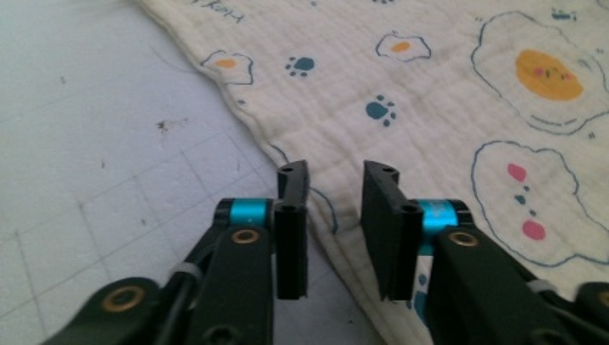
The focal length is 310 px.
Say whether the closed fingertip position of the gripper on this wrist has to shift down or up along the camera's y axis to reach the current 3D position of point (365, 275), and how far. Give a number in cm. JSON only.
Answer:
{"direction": "down", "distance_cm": 2.7}

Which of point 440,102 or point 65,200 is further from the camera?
point 440,102

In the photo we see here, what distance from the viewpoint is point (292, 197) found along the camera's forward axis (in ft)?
0.245

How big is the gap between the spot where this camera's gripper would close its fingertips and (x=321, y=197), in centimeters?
0.6

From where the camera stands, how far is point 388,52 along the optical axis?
0.550ft

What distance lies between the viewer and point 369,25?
18.0 centimetres

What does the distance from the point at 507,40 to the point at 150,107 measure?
197 millimetres

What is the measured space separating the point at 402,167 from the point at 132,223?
0.341ft

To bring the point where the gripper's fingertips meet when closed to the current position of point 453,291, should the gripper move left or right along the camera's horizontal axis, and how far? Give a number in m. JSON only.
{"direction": "right", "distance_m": 0.019}

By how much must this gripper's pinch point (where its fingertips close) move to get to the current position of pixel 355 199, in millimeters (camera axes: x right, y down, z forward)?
(10, 3, 5)

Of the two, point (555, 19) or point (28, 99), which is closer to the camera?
point (28, 99)

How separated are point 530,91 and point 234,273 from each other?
0.567 feet

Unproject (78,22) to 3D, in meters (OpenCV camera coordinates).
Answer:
(-0.123, -0.081, 0.167)

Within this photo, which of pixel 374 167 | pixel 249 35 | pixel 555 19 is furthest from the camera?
pixel 555 19

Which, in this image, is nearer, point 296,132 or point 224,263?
point 224,263

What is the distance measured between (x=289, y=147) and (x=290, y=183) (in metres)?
0.050

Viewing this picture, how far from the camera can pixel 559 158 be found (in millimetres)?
135

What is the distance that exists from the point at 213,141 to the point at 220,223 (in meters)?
0.059

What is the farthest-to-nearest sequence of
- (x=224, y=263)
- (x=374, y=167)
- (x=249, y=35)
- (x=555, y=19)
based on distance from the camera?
(x=555, y=19)
(x=249, y=35)
(x=374, y=167)
(x=224, y=263)

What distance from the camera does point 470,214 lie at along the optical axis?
78mm

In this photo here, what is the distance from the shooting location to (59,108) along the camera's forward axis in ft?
0.441

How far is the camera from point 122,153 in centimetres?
12.4

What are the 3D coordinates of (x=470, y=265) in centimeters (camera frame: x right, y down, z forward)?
(3.2, 1.8, 6.1)

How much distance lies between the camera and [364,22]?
0.182m

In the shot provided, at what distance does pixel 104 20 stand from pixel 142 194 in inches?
4.64

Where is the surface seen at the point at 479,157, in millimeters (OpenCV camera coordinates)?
(74, -6, 132)

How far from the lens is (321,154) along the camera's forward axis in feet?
0.423
